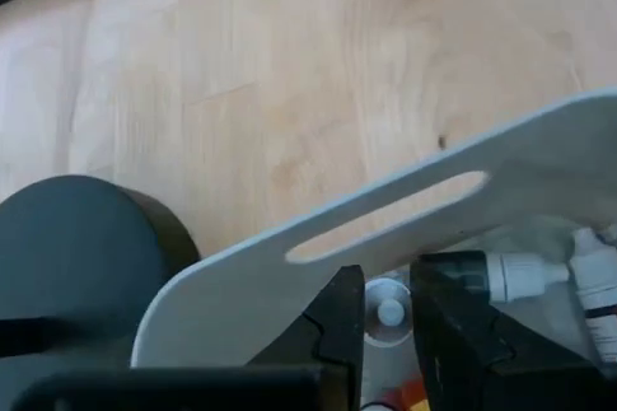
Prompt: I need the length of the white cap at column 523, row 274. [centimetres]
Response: ~2.6 centimetres.

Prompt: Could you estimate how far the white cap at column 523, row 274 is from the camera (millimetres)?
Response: ~134 millimetres.

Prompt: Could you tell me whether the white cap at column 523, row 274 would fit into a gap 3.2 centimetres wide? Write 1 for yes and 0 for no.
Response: 1

